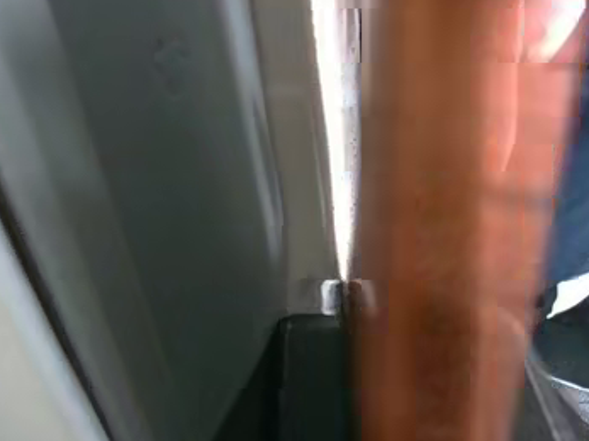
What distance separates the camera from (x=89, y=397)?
0.233ft

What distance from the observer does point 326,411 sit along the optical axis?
0.210 feet

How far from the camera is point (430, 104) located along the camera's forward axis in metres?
0.061

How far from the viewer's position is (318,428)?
62 mm

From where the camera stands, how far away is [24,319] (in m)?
0.066

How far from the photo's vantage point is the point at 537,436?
0.205 feet

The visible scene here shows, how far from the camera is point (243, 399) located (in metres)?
0.072

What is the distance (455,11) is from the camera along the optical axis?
5.6 centimetres

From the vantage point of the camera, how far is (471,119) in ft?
0.198
